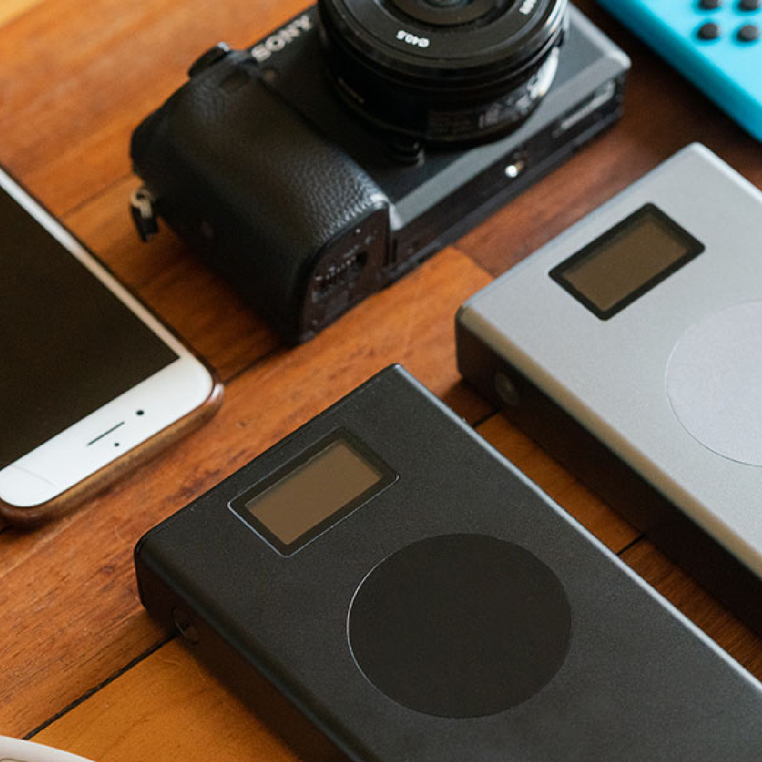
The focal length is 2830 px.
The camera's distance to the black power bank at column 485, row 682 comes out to 24.9 inches.
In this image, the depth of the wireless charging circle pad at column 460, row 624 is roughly 25.3 inches.
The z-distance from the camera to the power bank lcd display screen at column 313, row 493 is 25.8 inches.
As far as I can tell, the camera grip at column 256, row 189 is 27.3 inches from the camera.
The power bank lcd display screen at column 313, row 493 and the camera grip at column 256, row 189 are 3.4 inches apart.
